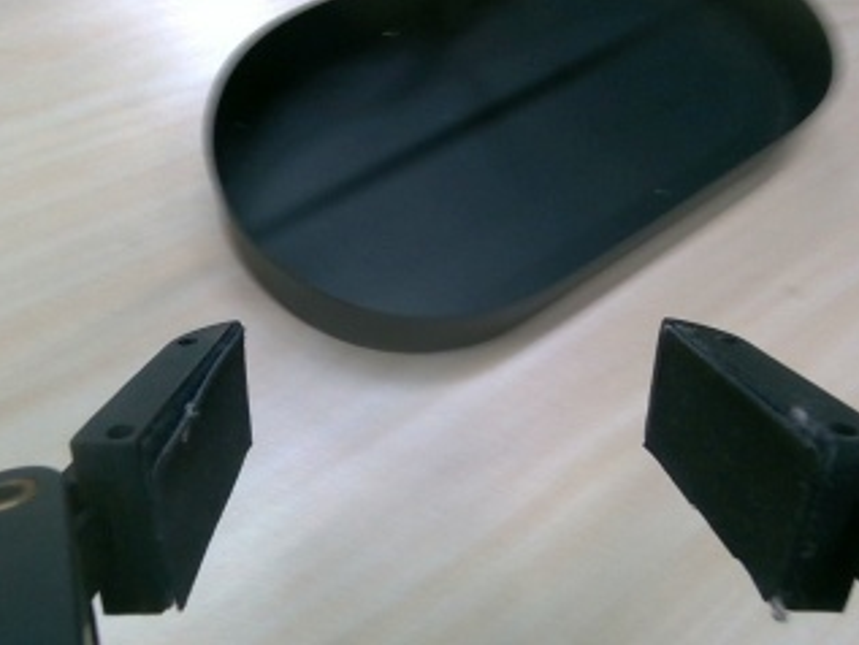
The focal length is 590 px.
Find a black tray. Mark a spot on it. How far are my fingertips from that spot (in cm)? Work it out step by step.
Where the fingertips would meet: at (443, 359), depth ~ 11.4 cm
Black tray: at (462, 136), depth ~ 25.5 cm
Forward = object depth - fingertip depth = 25.5 - 11.4 = 14.1 cm
Right of the fingertips ~ 2.0 cm
Down from the fingertips ~ -8.7 cm
Straight-line distance = sqrt(forward**2 + right**2 + down**2) = sqrt(14.1**2 + 2.0**2 + (-8.7)**2) = 16.7 cm
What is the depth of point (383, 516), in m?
0.18
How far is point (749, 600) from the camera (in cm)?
18.3
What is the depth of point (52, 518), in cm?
6.0
